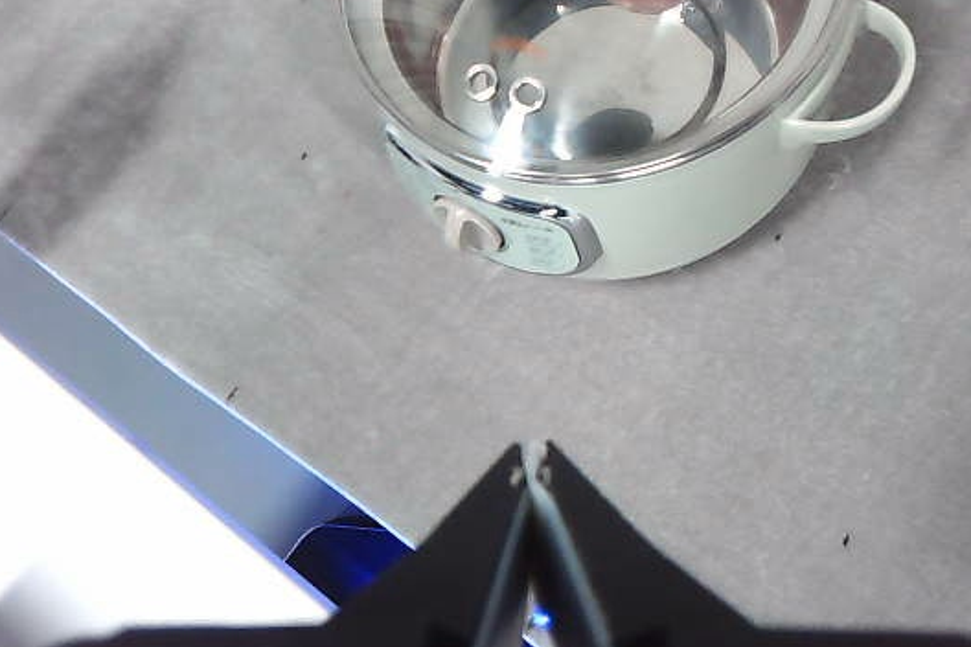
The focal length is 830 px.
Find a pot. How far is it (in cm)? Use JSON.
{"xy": [666, 214], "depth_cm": 37.9}
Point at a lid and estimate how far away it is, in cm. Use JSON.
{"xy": [593, 15], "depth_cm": 50.2}
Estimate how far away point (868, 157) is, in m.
0.475
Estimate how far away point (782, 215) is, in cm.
47.2
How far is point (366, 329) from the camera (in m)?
0.491
